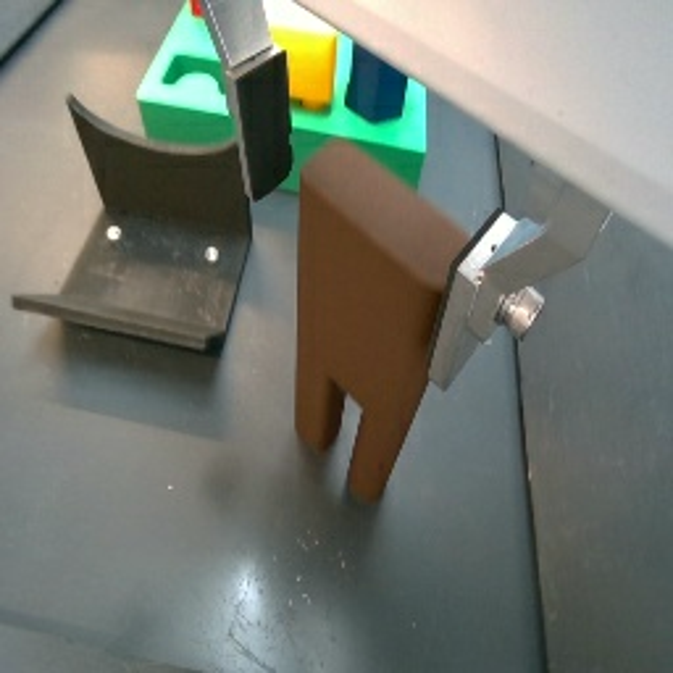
1. I'd like to know the distance between the spot at pixel <174, 301> and the spot at pixel <471, 295>. (in inches) No need to be exact.
9in.
2. Say which is nearer to the lens: the spot at pixel <174, 301> or the spot at pixel <548, 545>.
The spot at pixel <548, 545>.
3. At what distance from the camera does the spot at pixel <279, 616> appear (inches)? No need to be exact.
8in.
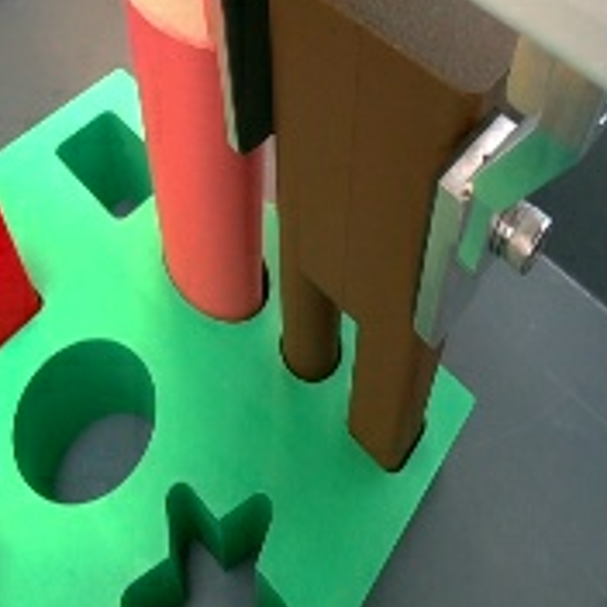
4. I'd like to know the distance between the spot at pixel <298, 87> and the spot at pixel <43, 184>. (in inches) No need to be exact.
7in.
5. Say which is nearer to the lens: the spot at pixel <539, 550> or the spot at pixel <319, 253>.
The spot at pixel <319, 253>.
6. At what distance from the camera does the spot at pixel <18, 284> appear (inches)? No need to be exact.
8in.
